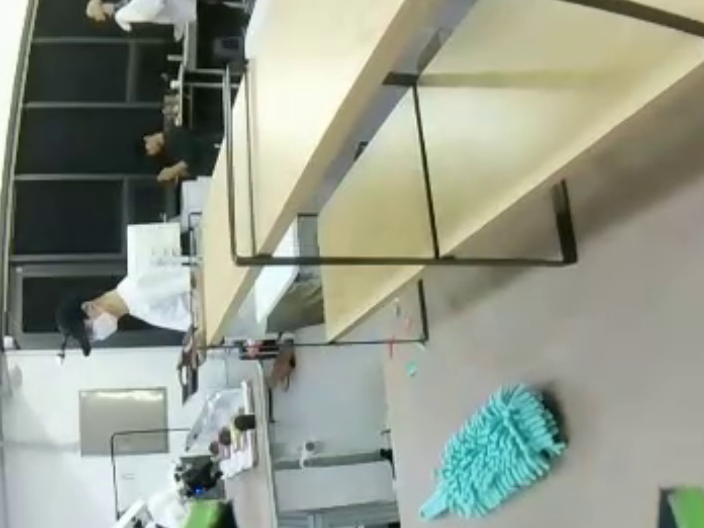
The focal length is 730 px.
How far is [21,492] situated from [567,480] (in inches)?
231.05

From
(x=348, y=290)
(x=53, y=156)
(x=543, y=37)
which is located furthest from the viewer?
(x=53, y=156)

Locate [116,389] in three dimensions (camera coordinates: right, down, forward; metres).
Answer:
(-2.077, 1.063, 6.114)

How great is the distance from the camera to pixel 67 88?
5688 millimetres

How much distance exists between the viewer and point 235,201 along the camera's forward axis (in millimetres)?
696

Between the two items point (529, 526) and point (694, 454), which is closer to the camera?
point (694, 454)

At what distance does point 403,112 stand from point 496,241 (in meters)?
0.225

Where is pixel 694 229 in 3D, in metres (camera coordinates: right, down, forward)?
(0.293, -0.034, 0.580)

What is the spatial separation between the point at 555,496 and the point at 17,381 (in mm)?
5963

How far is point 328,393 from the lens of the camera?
4486 mm

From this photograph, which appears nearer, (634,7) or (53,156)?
(634,7)

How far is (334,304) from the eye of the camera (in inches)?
41.07

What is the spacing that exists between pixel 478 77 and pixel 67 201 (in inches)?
221.71

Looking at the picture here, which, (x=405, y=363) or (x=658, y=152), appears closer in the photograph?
(x=658, y=152)

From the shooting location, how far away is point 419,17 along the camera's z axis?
322mm

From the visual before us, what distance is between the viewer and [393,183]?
32.33 inches

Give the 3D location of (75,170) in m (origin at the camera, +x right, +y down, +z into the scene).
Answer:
(-2.283, -0.790, 5.729)

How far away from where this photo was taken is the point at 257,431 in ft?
8.117

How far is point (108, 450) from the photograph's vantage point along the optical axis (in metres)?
5.934

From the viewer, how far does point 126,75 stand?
19.305 feet

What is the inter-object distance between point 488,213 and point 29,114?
19.140ft

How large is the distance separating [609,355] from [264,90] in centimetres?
41.8

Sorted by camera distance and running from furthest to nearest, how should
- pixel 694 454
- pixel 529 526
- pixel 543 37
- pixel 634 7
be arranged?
pixel 529 526 → pixel 694 454 → pixel 543 37 → pixel 634 7
